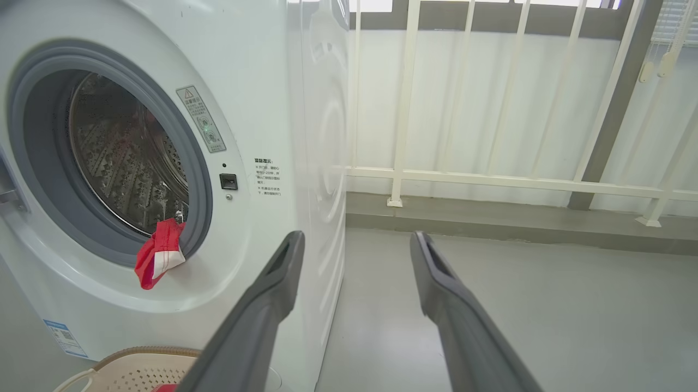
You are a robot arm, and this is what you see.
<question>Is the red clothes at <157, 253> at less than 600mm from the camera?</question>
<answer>Yes.</answer>
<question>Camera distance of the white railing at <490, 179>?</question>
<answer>About 1070mm.</answer>
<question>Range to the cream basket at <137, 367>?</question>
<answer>About 452mm.</answer>
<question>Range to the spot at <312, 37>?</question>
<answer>About 318mm.</answer>
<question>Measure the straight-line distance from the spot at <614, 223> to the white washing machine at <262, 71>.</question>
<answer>About 1410mm.</answer>
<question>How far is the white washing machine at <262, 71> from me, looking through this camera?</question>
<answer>About 266mm.</answer>
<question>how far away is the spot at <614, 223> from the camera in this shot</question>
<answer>About 1026mm.</answer>
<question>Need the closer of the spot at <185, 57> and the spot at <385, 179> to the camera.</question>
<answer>The spot at <185, 57>.</answer>
